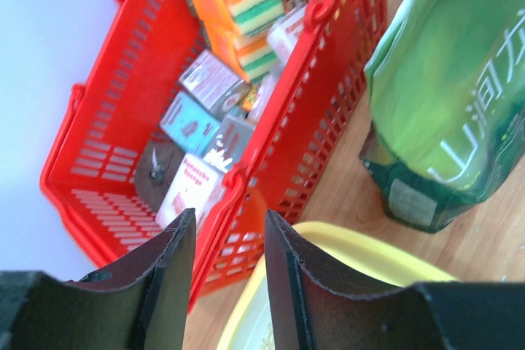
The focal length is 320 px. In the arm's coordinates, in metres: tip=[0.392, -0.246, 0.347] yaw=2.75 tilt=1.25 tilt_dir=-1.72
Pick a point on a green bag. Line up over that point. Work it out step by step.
Green bag: at (450, 67)
Spot straight below the gripper: (359, 245)
Offset right in the image ≈ 0.100 m
Offset up in the image ≈ 0.094 m
Image right, in the arm's axes = (cos(yaw), sin(yaw)) = (cos(2.75), sin(2.75)) = (-0.924, 0.382)
Image up, in the arm's axes = (-sin(yaw), cos(yaw)) = (-0.382, -0.924)
Move = offset right × image right + offset up × image up = 0.100 × (-0.924, 0.382) + 0.094 × (-0.382, -0.924) = (-0.128, -0.049) m
Goal = tip + move = (0.392, -0.246) + (-0.128, -0.049) = (0.264, -0.295) m
Distance to move = √((-0.128)² + (-0.049)²) = 0.137 m
Lined up before moving (within 0.02 m)? 0.137 ≥ 0.02, so no
